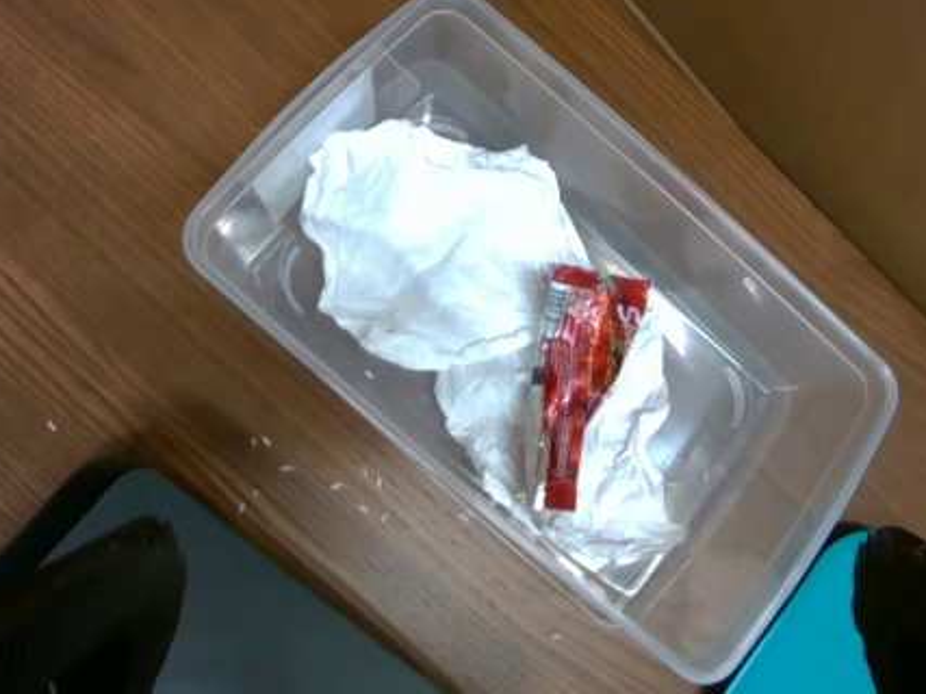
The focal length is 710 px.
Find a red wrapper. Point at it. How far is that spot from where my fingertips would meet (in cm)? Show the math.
Where the fingertips would meet: pixel (516, 554), depth ≈ 9.5 cm
Red wrapper: pixel (595, 304), depth ≈ 39.9 cm
Ahead = object depth − fingertip depth = 39.9 − 9.5 = 30.4 cm
Right of the fingertips ≈ 4.1 cm
Down from the fingertips ≈ -3.4 cm
Straight-line distance = √(ahead² + right² + down²) = √(30.4² + 4.1² + (-3.4)²) = 30.9 cm
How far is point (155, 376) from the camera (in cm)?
37.8
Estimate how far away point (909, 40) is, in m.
0.357
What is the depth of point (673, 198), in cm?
36.1
